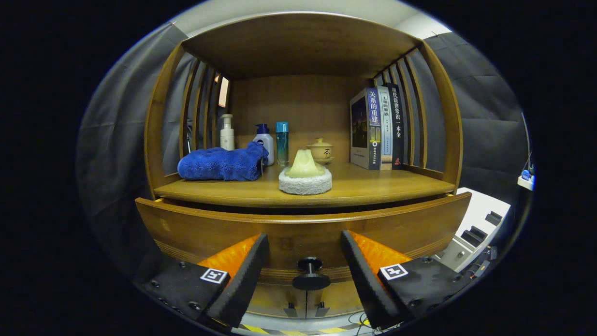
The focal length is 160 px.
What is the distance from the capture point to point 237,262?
0.280 ft

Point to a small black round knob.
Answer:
(310,273)

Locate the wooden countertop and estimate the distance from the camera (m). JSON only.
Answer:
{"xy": [377, 187], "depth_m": 0.209}

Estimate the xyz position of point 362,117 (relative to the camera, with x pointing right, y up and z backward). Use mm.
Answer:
(174, 159, -377)

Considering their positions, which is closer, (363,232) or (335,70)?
(363,232)

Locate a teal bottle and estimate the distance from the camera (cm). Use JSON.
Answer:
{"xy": [282, 142], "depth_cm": 47.6}

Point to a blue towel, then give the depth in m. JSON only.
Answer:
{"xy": [221, 165], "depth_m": 0.257}

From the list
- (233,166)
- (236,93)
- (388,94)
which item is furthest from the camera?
(236,93)

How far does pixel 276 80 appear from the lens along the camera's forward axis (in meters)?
0.501

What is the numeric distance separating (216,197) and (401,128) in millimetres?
435

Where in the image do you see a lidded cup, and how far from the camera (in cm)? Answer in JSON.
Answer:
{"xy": [321, 150], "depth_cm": 45.6}

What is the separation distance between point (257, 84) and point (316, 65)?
9.35 inches

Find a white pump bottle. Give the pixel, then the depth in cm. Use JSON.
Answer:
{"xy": [226, 133], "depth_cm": 45.4}

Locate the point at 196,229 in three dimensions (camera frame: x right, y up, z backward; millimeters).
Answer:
(-120, -83, -138)

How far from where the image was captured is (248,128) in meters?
0.542

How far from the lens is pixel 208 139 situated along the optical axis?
0.404 m

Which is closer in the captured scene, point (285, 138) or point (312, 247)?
point (312, 247)

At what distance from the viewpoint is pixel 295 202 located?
0.181m

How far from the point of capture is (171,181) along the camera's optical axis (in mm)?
241

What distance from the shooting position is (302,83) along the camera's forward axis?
499mm

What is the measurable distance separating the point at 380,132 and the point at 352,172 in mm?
138

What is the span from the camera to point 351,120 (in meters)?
0.484

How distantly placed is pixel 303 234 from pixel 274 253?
4.4 cm
